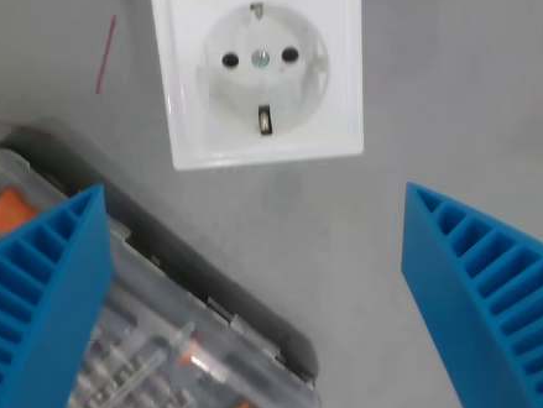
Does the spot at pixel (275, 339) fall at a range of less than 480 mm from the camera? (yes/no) yes
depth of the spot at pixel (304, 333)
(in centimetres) 31.8 cm
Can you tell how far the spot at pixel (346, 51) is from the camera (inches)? 8.7 in
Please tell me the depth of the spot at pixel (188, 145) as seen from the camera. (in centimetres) 23.1 cm
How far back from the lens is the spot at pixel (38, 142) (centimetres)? 27.8 cm
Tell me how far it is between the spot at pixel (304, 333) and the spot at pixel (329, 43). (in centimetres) 14.3 cm
